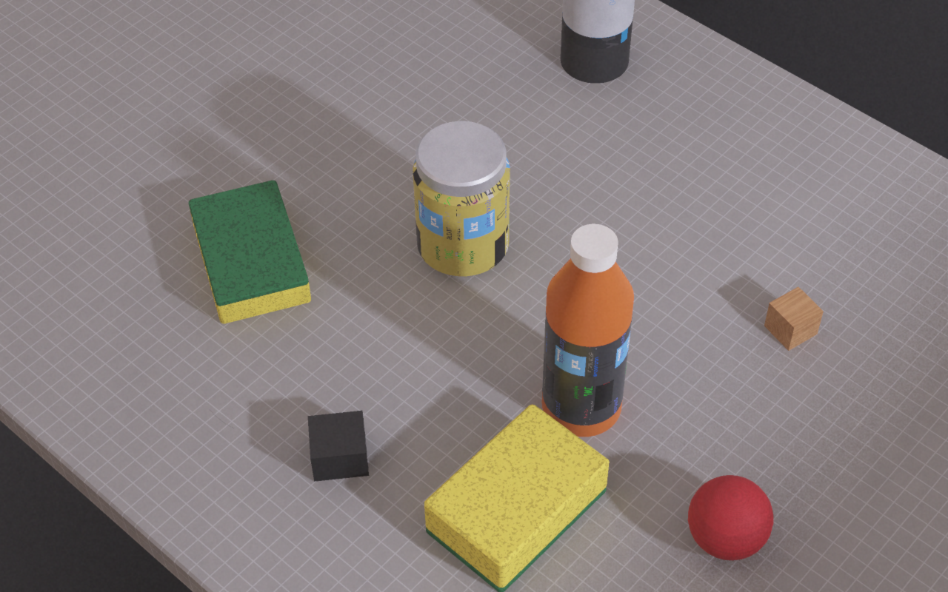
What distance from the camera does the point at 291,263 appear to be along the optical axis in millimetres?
1191

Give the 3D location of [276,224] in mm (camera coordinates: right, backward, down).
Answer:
(-153, -1215, -56)

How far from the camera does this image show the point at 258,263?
46.90 inches

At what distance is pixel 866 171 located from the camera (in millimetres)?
1284

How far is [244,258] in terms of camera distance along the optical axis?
119.4 cm

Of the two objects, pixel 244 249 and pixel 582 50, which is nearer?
pixel 244 249

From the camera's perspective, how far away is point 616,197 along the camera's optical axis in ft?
4.162

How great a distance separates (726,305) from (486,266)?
186mm

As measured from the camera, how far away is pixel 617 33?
131.2 cm

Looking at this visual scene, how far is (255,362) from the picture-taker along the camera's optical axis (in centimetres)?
116.8

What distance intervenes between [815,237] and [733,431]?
7.94 inches

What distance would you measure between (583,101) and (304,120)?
238 millimetres

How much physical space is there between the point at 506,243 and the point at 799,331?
233mm

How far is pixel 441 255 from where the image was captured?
47.10 inches

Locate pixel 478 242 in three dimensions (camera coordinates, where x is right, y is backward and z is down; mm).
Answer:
(3, -1182, -41)

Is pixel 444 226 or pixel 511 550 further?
pixel 444 226
